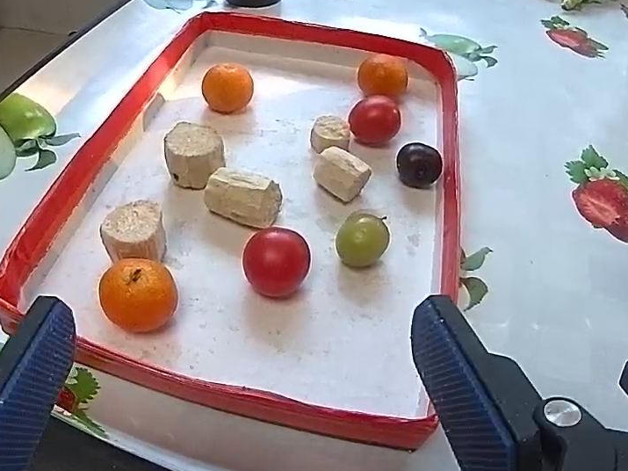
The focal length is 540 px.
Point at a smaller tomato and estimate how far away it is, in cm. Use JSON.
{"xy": [276, 258], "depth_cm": 24.4}
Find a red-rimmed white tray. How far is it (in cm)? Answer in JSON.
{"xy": [324, 361], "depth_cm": 23.0}
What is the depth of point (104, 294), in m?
0.229
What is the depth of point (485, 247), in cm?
28.1
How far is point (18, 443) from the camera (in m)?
0.079
